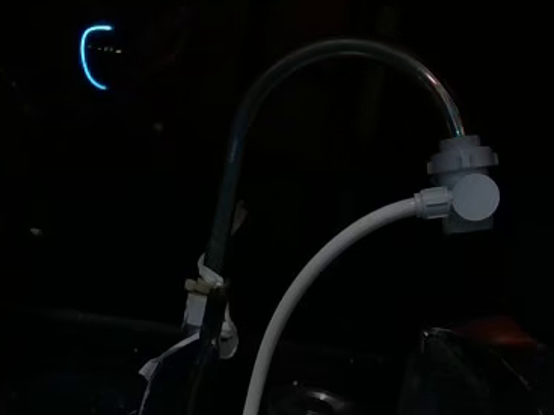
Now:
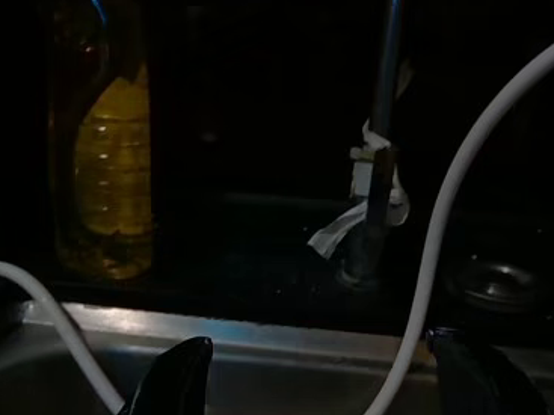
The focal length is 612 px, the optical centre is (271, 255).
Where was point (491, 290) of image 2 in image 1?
out of view
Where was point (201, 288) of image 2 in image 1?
[20, 412]
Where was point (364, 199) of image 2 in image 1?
[196, 330]
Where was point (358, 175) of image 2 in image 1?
[191, 306]
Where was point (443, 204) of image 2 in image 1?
[269, 341]
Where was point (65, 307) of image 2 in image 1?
out of view
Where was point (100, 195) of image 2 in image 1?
out of view
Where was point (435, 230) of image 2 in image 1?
[261, 363]
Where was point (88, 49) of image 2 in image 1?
out of view
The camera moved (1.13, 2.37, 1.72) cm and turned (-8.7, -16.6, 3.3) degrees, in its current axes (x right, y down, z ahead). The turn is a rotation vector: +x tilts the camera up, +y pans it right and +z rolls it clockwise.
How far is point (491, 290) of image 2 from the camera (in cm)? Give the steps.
In image 1: out of view, so can't triangulate
Depth by eye ≈ 45.5 cm
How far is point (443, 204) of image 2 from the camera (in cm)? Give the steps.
In image 1: (269, 341)
Lens distortion: small
With the camera's turn undone = (269, 341) rotated by (8.7, 16.6, -3.3) degrees = (453, 243)
Parallax in y = 243 - 204 = 39 px
Pixels from centre = 243 - 255 = -12 px
Depth = (focal length × move down - pixels from centre × move ahead) / parallax = (612 × 2.37 - (-12) × 1.72) / 39 = (1450.44 - (-20.64)) / 39 = 1471.08 / 39 = 37.7 cm
